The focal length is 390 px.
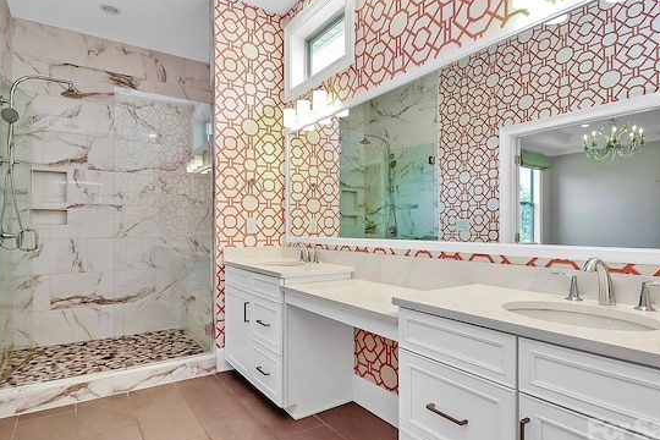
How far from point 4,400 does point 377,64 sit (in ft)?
9.67

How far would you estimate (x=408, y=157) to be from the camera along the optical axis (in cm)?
218

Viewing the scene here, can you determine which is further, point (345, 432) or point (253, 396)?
point (253, 396)

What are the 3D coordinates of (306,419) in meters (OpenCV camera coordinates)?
(-0.14, 1.14, 2.19)

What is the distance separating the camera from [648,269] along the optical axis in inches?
50.6

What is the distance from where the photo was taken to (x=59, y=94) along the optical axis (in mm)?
3471

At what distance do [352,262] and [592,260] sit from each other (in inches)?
55.8

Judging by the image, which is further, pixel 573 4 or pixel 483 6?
pixel 483 6

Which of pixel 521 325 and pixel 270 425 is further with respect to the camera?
pixel 270 425

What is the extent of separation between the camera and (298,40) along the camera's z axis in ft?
10.6

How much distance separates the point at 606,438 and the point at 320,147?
2.34 metres

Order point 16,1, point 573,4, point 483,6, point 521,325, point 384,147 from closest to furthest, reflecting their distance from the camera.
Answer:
point 521,325 < point 573,4 < point 483,6 < point 384,147 < point 16,1

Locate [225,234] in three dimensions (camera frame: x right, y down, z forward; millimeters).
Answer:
(-808, 111, 2999)

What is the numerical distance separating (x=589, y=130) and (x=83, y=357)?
356 cm

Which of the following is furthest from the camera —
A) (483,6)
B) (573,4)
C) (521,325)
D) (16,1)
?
(16,1)

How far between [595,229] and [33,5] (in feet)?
13.6

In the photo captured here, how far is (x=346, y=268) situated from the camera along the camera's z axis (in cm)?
245

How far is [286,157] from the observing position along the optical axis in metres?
3.24

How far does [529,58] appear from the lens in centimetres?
163

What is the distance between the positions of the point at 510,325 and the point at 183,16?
11.5 feet

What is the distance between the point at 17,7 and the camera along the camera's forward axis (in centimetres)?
319

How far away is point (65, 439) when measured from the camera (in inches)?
77.4

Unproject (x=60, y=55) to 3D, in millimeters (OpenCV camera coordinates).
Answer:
(-2450, -1490, 3538)
